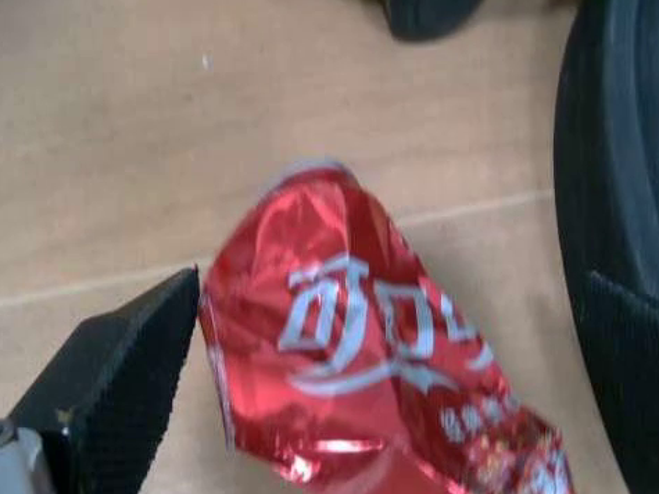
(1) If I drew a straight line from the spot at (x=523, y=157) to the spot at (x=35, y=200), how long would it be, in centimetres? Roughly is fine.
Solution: 19 cm
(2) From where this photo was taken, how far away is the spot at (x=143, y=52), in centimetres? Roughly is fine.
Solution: 20 cm
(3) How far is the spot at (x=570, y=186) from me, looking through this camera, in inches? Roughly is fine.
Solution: 7 in
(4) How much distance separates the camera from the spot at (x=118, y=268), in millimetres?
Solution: 163 mm
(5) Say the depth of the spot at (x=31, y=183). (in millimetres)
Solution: 174 mm
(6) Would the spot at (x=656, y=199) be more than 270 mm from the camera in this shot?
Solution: no
